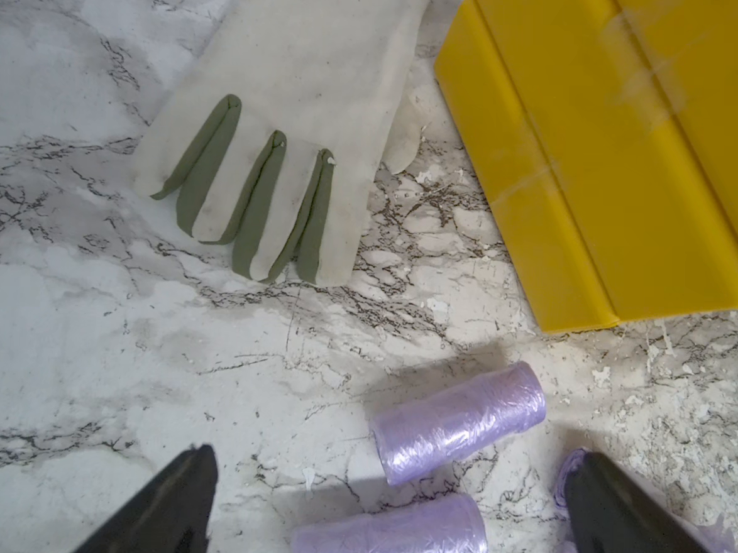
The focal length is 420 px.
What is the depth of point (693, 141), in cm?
15.8
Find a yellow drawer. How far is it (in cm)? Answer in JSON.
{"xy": [547, 251], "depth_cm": 25.2}
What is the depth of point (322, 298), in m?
0.268
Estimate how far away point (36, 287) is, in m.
0.237
